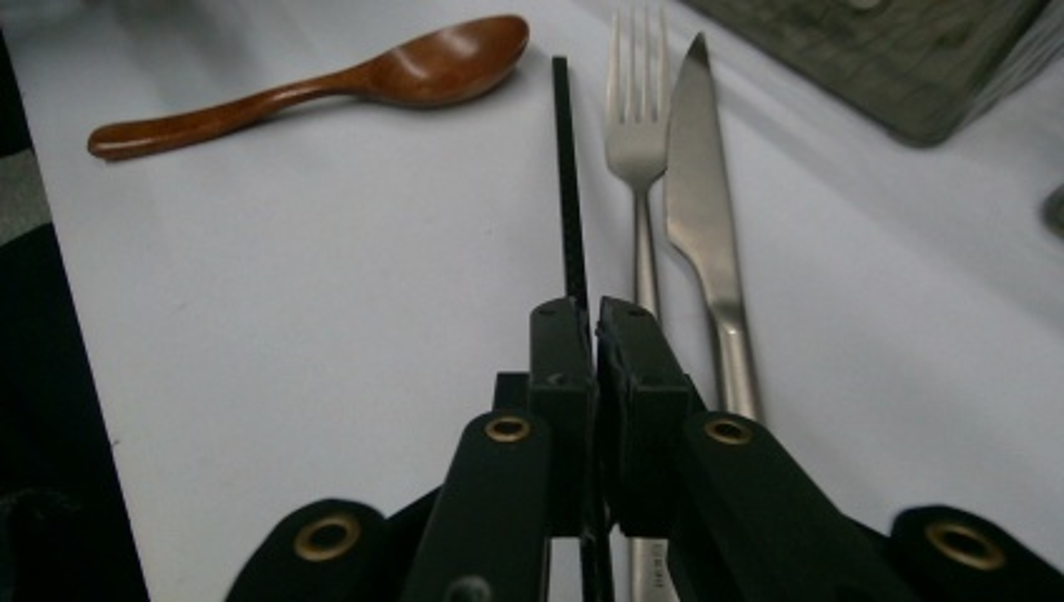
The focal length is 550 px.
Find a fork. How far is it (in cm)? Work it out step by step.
Location: (636, 86)
Opposite edges: (609, 159), (666, 162)
Size in the image = √((666 - 609)² + (162 - 159)²) = 57 px
Physical size ≈ 2.0 cm
Distance from the camera = focal length × physical size / size in the image = 550 × 2.0 / 57 = 19.3 cm
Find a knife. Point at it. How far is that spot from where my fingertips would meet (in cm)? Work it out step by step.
Where the fingertips would meet: at (574, 342), depth ≈ 11.2 cm
Knife: at (698, 224), depth ≈ 17.1 cm
Forward = object depth - fingertip depth = 17.1 - 11.2 = 5.9 cm
Right of the fingertips ≈ 4.4 cm
Down from the fingertips ≈ -3.3 cm
Total distance = √(forward² + right² + down²) = √(5.9² + 4.4² + (-3.3)²) = 8.1 cm
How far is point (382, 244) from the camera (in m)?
0.187
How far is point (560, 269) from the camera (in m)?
0.172
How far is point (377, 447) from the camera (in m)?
0.152
